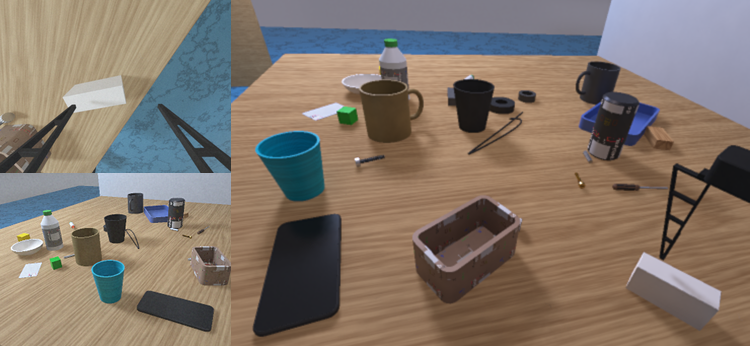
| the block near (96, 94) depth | 0.12m. |
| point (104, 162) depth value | 1.37m. |
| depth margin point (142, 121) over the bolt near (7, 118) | 0.83m. |
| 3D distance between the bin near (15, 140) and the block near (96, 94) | 0.19m. |
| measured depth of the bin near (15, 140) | 0.17m. |
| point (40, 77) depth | 0.15m. |
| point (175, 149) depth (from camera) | 1.21m. |
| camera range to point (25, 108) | 0.18m. |
